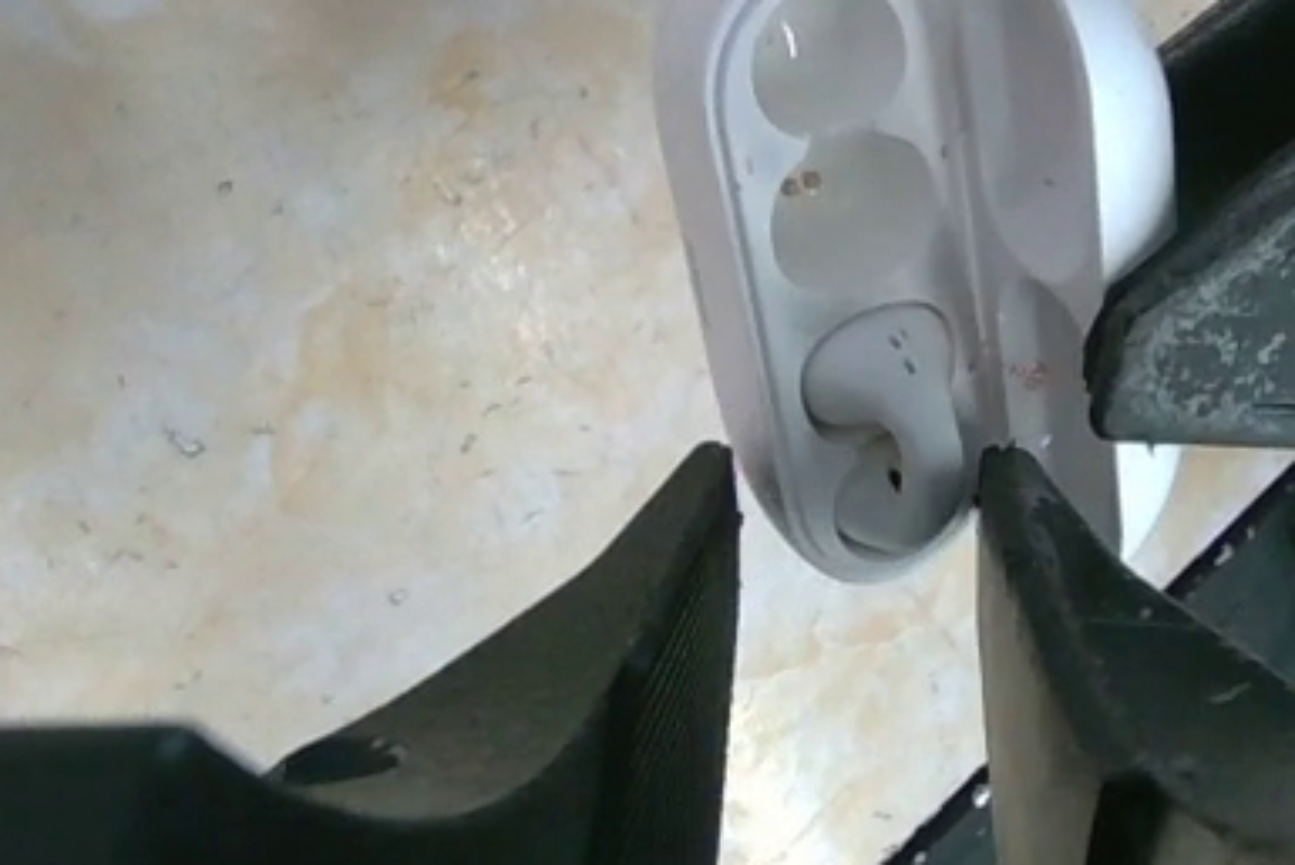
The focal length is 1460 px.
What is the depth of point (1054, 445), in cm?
13.8
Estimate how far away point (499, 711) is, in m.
0.08
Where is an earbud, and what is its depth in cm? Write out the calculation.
Pixel: (879, 415)
Edges: (863, 314), (921, 546)
Span in the image = √((921 - 863)² + (546 - 314)²) = 239 px
Physical span ≈ 2.5 cm
Distance from the camera = focal length × physical span / span in the image = 1460 × 2.5 / 239 = 15.3 cm
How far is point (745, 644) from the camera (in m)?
0.30
